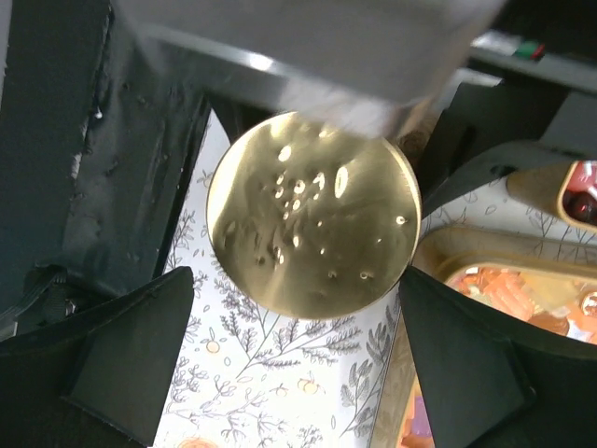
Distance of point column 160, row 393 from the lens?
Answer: 115 millimetres
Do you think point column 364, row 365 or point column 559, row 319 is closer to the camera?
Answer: point column 559, row 319
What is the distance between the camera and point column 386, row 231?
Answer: 135 millimetres
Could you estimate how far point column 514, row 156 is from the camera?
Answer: 110 millimetres
